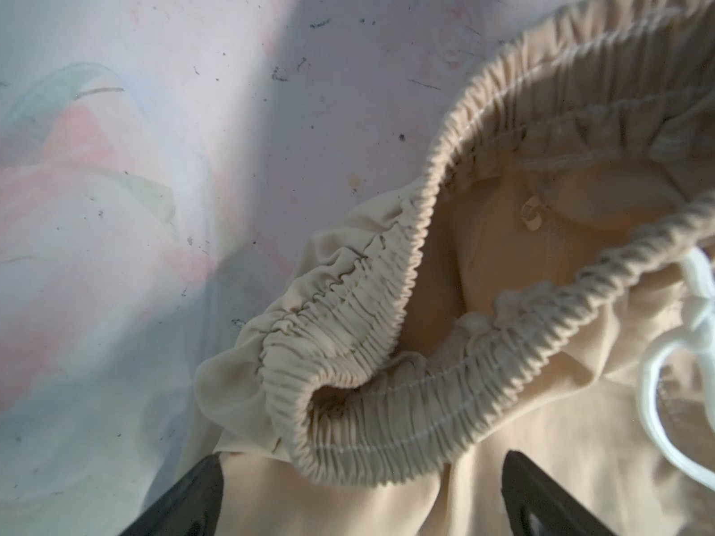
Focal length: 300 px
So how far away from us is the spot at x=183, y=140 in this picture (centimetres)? 13.7
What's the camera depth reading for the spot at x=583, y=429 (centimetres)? 14.2
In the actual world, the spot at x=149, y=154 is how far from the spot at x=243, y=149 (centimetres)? 3.9
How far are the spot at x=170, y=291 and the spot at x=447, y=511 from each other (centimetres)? 15.9
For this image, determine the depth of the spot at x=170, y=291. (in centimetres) 13.6
